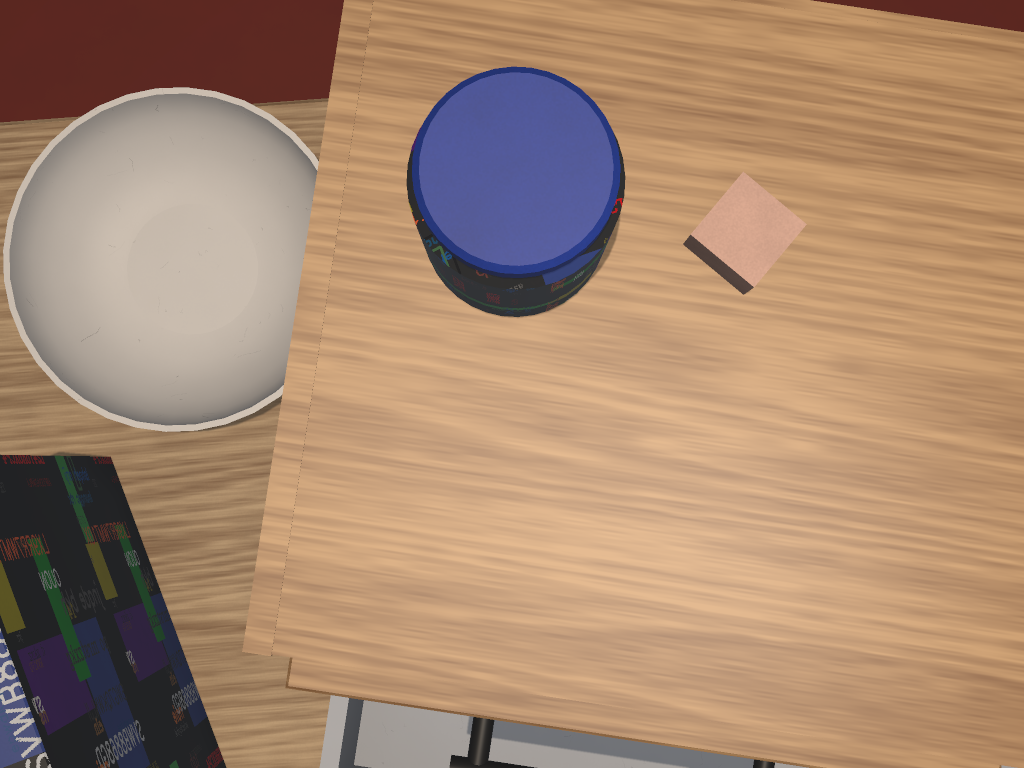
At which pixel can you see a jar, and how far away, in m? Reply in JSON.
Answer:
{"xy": [515, 189], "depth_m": 0.490}

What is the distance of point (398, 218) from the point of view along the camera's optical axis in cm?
61.2

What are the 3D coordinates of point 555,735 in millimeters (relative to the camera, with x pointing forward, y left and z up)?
(901, -21, -173)

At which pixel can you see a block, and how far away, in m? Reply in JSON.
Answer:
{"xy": [744, 234], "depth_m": 0.585}

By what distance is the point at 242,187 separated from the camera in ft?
3.016

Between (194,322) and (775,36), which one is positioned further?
(194,322)

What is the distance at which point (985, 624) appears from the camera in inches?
23.87

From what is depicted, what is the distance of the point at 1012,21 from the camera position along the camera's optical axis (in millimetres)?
1796

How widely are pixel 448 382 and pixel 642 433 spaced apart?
0.067 meters

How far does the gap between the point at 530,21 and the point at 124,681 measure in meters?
0.342

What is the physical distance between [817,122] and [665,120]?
0.051 metres

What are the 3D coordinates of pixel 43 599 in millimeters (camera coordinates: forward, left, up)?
(703, 180, -83)

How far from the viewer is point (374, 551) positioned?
60.7cm

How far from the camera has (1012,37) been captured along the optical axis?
615 mm

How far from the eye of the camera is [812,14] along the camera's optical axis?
0.615 m

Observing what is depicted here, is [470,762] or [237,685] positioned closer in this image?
[470,762]

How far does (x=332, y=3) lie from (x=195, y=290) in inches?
36.83

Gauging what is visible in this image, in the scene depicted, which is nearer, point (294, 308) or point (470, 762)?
point (470, 762)

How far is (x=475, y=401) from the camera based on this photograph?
60.9cm
